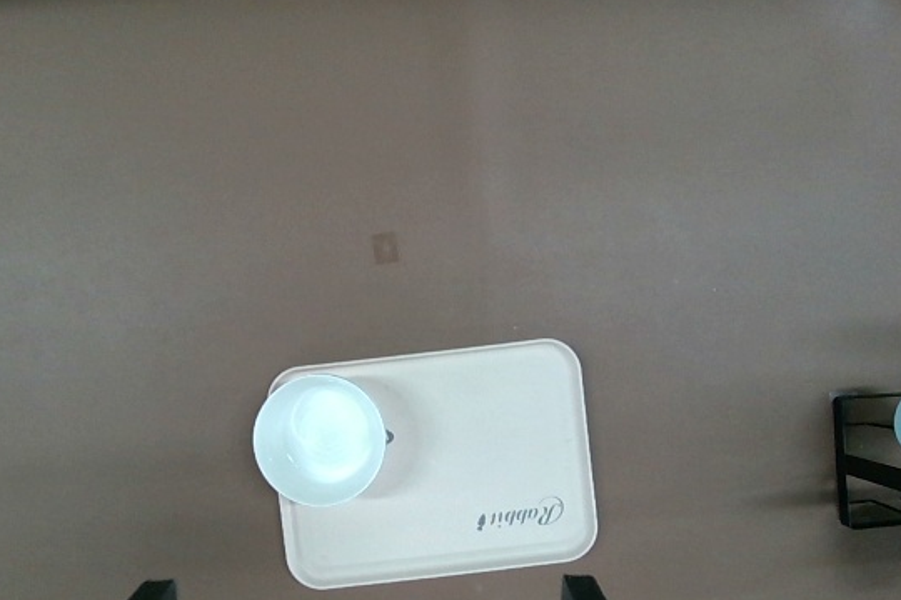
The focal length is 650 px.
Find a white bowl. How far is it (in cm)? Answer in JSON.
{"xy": [317, 430], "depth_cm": 61.6}
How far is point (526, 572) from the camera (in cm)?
63.7
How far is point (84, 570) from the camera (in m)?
0.638
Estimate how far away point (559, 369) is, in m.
0.632
